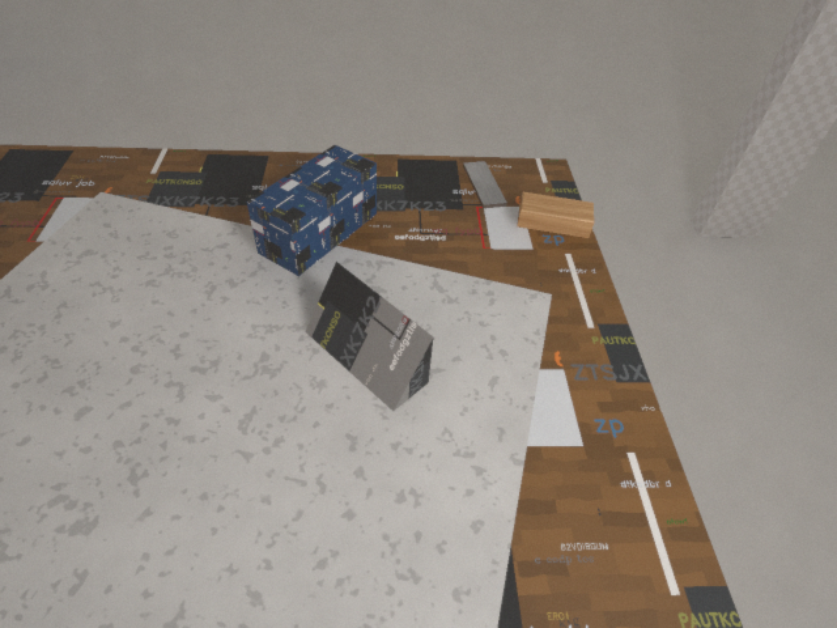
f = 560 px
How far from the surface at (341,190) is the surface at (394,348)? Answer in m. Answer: 0.178 m
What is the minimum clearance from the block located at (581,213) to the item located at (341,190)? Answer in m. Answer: 0.150 m
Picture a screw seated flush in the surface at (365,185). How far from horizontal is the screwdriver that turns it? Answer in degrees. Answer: 0°
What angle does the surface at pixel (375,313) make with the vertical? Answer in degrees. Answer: 34°
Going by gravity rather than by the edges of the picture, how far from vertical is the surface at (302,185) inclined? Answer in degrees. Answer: 90°
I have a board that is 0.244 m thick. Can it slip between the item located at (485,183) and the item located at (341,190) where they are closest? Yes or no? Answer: no
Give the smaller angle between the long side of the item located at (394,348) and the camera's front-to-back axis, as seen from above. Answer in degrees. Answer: 49°
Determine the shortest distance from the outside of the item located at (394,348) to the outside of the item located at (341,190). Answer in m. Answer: 0.058 m
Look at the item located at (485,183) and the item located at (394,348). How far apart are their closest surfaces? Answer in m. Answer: 0.212 m
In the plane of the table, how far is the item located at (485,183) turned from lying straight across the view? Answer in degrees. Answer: 78°
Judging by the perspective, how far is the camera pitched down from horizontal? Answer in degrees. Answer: 48°
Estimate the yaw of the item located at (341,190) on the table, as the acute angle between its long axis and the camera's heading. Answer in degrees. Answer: 31°
